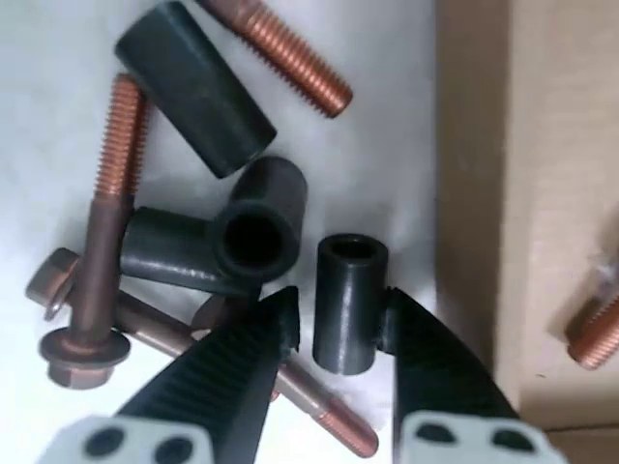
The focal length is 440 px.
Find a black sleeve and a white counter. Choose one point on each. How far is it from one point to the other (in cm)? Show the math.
Black sleeve: pixel (351, 289), depth ≈ 10.6 cm
White counter: pixel (58, 39), depth ≈ 9.5 cm
Offset across the image ≈ 8.5 cm
Depth offset = 10.6 - 9.5 = 1.1 cm
Total distance = sqrt(offset across the image^2 + depth offset^2) = sqrt(8.5^2 + 1.1^2) = 8.6 cm
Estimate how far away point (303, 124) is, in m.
0.10
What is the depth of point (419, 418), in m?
0.07
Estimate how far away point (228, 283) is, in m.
0.10
